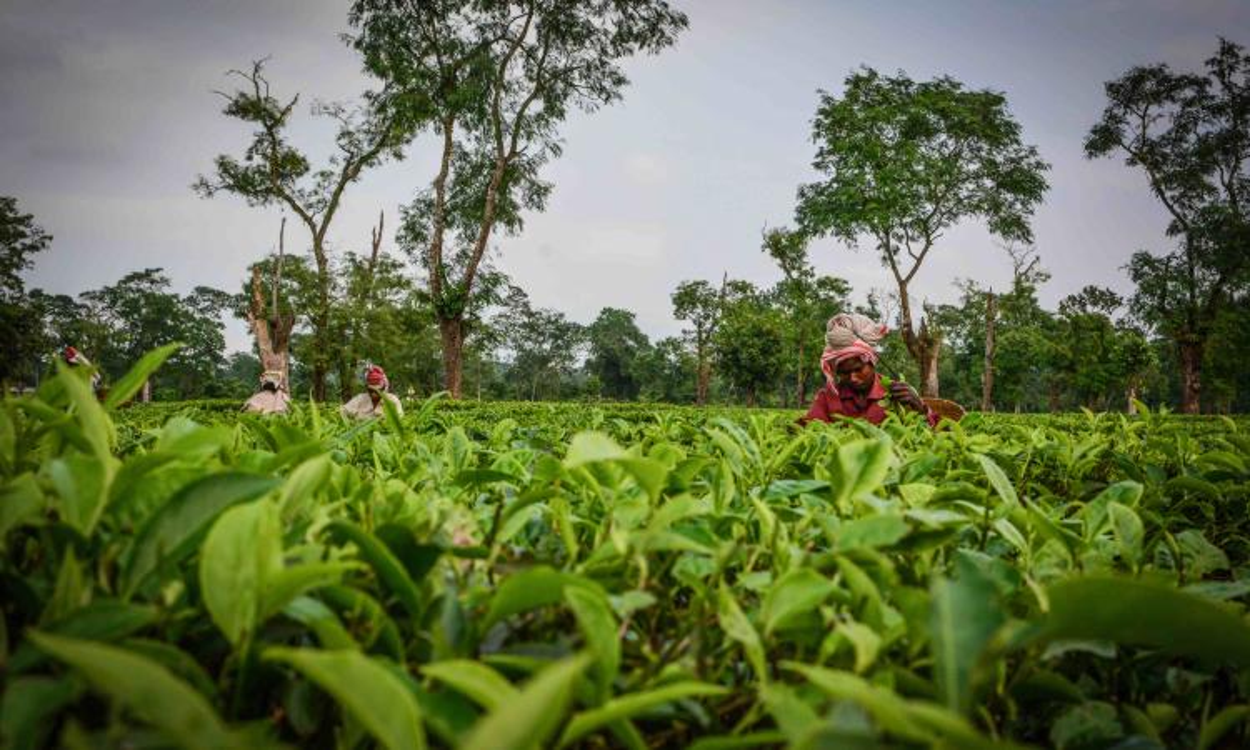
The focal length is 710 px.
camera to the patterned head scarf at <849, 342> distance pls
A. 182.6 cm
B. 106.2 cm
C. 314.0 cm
C.
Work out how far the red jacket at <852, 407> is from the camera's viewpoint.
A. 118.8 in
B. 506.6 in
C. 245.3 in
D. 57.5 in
A.
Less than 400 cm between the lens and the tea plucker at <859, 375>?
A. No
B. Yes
B.
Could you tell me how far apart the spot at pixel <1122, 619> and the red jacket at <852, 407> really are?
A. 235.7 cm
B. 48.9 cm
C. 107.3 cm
A.
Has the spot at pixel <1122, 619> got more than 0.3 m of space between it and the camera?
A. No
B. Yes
B.
